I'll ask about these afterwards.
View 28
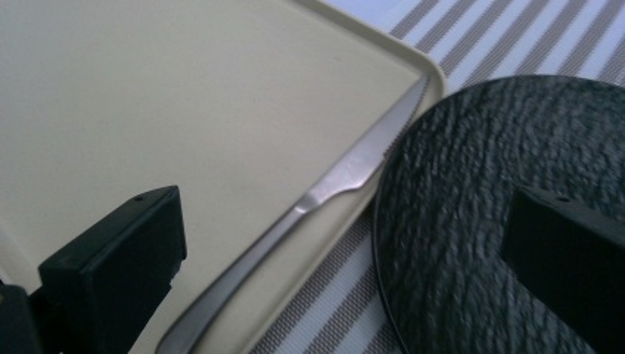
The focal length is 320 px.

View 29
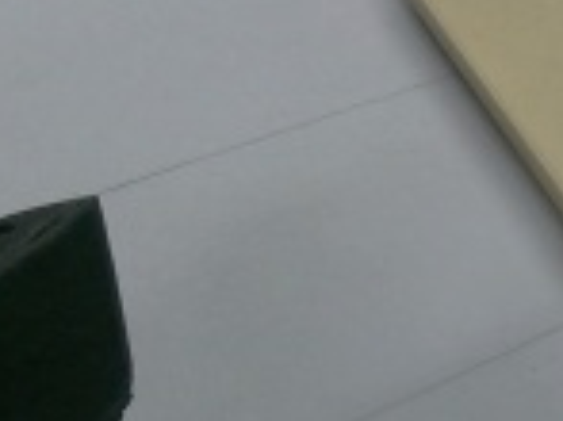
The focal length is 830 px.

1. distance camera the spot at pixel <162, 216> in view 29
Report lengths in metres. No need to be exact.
0.24 m.
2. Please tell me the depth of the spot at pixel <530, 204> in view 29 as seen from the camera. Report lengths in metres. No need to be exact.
0.23 m.
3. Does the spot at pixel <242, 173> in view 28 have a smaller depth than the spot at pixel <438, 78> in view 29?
Yep.
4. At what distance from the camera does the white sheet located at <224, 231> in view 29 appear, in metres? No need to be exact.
0.24 m.
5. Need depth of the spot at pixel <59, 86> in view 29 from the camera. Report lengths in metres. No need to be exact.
0.27 m.
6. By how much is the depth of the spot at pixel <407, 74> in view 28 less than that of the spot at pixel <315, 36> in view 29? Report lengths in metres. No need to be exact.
0.05 m.
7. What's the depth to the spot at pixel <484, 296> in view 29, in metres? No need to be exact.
0.22 m.
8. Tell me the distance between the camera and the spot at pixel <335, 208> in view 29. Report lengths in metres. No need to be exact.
0.24 m.
